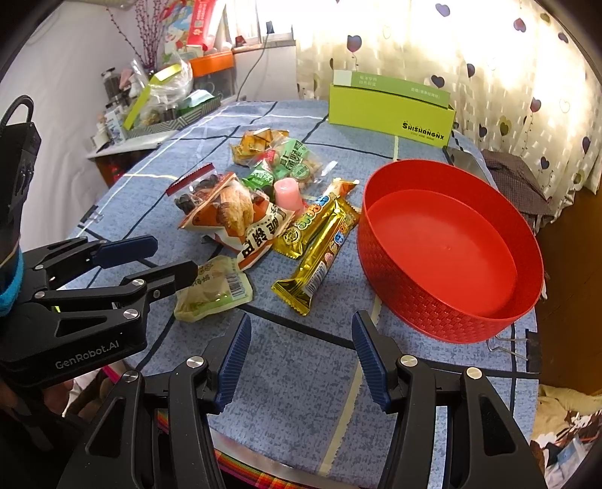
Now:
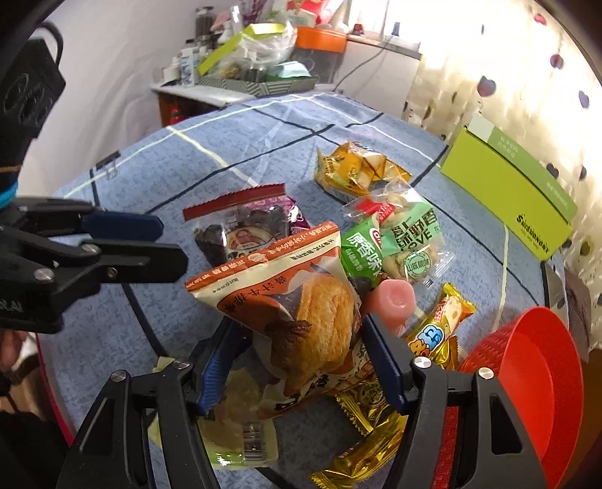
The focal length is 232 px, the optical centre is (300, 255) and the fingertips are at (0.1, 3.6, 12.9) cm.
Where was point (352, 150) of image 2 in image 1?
[247, 134]
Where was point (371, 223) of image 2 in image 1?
[262, 163]
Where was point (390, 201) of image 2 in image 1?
[274, 149]
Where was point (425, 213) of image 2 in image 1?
[294, 144]
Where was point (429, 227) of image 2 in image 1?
[299, 150]
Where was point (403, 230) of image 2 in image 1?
[286, 159]
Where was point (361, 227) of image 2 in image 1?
[257, 167]
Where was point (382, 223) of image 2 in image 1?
[272, 162]
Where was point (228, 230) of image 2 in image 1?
[191, 194]
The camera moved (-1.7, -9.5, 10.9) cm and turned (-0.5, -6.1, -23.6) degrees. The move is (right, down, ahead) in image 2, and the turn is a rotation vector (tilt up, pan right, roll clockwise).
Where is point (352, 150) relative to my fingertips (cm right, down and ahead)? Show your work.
Same point in image 1: (247, 134)
Lens distortion: too large to triangulate
Depth ≈ 19.8 cm
Right of the camera ≈ 4.9 cm
Down from the camera ≈ -9.9 cm
From the fingertips = (right, down, depth) - fingertips = (4.9, -9.9, 19.8) - (0.1, 3.6, 12.9) = (4.8, -13.5, 6.9) cm
Between the fingers? no
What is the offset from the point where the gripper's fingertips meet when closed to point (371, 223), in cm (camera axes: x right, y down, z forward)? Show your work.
Same point in image 1: (262, 163)
Lens distortion: too large to triangulate
Depth ≈ 15.3 cm
Right of the camera ≈ 4.9 cm
Down from the camera ≈ -2.2 cm
From the fingertips = (right, down, depth) - fingertips = (4.9, -2.2, 15.3) - (0.1, 3.6, 12.9) = (4.8, -5.8, 2.4) cm
Between the fingers? no
